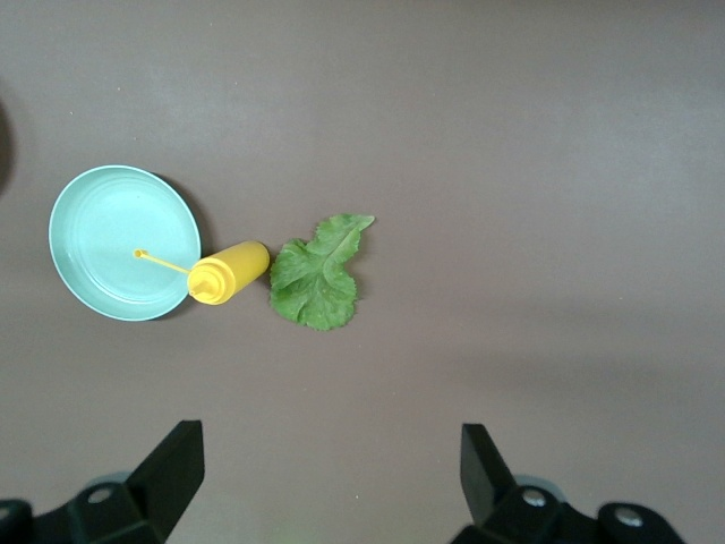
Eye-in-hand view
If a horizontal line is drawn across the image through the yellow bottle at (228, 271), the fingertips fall below it.
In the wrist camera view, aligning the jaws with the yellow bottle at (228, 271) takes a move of 12.1 centimetres to the left and 3.1 centimetres up.
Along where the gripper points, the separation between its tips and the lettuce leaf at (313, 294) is 40.1 centimetres.
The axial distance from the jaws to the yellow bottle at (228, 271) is 27.2 centimetres.
